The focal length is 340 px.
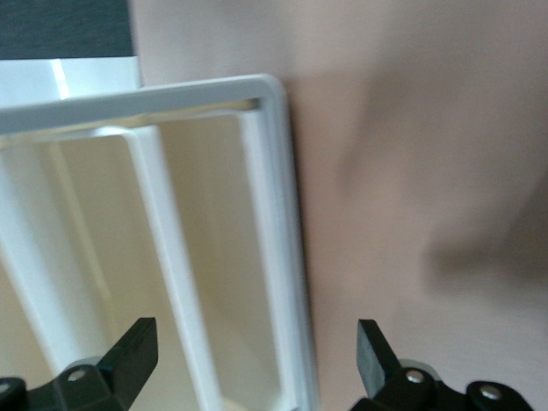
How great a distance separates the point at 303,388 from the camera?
28.1 centimetres

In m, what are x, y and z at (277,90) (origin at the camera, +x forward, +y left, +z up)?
(0.209, -0.002, 0.070)

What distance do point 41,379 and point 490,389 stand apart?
22.8 centimetres

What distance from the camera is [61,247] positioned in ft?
0.60

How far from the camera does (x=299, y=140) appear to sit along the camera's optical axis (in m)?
0.23

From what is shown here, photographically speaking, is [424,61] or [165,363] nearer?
[424,61]

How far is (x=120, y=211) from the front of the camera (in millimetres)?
206

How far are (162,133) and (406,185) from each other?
0.12m

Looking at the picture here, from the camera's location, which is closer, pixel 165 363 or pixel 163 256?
pixel 163 256

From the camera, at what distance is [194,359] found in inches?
8.29

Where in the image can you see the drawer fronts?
[215,259]

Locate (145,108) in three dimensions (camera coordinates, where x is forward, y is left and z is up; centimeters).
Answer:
(17.3, 6.5, 4.9)

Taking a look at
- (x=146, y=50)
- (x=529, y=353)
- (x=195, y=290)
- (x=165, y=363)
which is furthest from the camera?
(x=146, y=50)

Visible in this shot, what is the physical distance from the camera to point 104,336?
0.21 meters

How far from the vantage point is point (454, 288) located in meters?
0.15

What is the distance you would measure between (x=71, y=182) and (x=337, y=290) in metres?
0.17

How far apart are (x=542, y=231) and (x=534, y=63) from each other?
0.05 metres

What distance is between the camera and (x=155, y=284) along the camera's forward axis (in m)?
0.21
